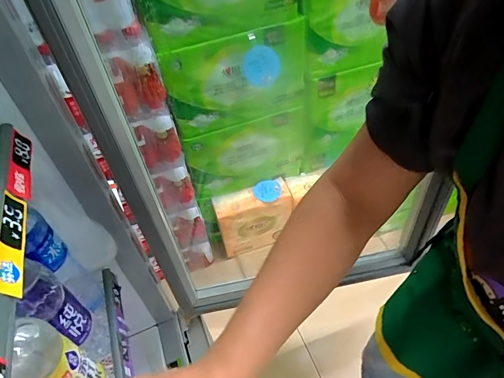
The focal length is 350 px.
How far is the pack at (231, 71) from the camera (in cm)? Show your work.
Endpoints: (167, 97), (304, 61)
Actual size ≈ 39.0 cm
Apparent size = √((304 − 167)² + (97 − 61)²) = 142 px
Depth = focal length × actual size / apparent size = 350 × 39.0 / 142 = 96.1 cm
